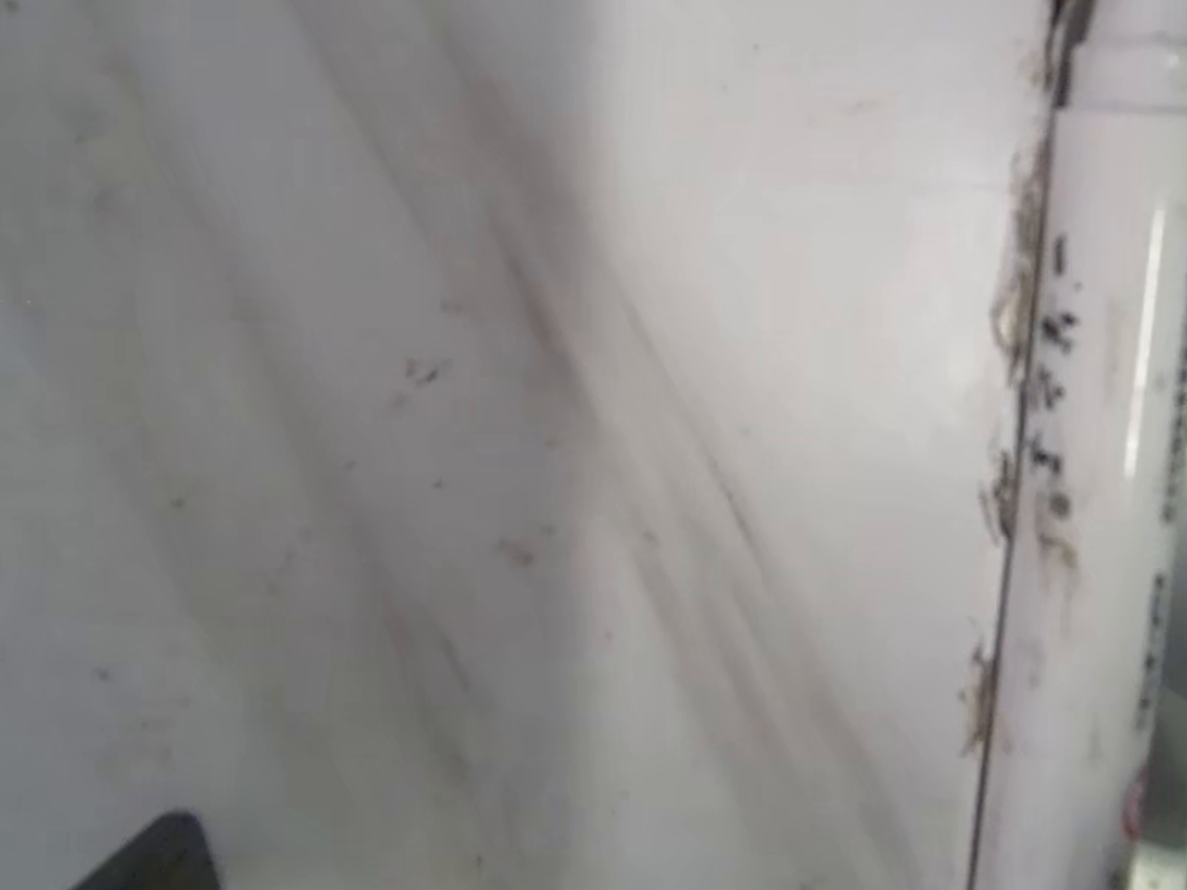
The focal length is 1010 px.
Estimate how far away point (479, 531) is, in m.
0.09
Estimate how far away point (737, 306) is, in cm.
8.9
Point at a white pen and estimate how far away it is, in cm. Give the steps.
Pixel: (1135, 134)
Edge pixels: (1017, 498), (1175, 515)
Size in pixels = √((1175 - 1017)² + (515 - 498)²) = 159 px
Physical size ≈ 1.3 cm
Distance from the camera = focal length · physical size / size in pixels = 1010 · 1.3 / 159 = 8.3 cm
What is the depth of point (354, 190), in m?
0.09
